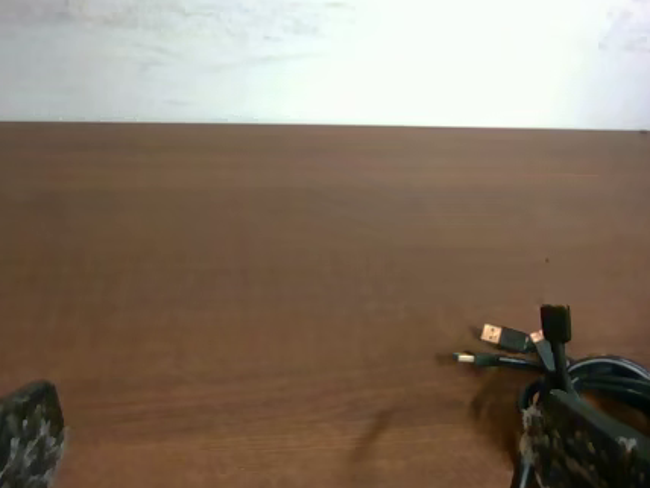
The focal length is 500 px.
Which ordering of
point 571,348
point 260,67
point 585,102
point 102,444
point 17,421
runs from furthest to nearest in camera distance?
point 585,102 > point 260,67 > point 571,348 > point 102,444 > point 17,421

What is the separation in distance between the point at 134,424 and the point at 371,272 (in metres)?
0.217

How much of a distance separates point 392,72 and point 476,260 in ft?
0.946

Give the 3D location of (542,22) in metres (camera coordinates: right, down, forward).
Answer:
(0.266, -0.271, 0.604)

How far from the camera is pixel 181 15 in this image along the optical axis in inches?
21.15

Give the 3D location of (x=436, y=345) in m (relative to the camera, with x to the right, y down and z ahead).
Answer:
(0.081, 0.074, 0.364)

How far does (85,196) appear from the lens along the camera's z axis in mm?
468

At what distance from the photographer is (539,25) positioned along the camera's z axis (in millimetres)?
606

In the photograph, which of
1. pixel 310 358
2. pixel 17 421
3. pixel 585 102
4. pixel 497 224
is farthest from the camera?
pixel 585 102

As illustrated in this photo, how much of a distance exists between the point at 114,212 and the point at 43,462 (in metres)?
0.400

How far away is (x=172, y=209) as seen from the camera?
466 millimetres

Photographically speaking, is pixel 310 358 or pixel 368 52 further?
pixel 368 52

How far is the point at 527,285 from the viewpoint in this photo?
1.405 ft

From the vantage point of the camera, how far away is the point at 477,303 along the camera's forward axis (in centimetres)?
40.4

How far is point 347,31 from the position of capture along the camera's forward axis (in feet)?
1.889

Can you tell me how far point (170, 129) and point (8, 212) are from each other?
0.217 meters

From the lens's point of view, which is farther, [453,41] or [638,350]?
[453,41]

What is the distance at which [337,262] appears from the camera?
0.429 metres

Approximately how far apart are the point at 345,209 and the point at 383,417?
0.234m

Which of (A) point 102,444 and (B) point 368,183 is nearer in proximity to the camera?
(A) point 102,444

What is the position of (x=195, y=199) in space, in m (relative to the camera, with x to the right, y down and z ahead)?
(-0.128, -0.044, 0.482)

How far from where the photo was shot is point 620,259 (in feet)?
1.548

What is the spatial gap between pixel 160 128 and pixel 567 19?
515 mm
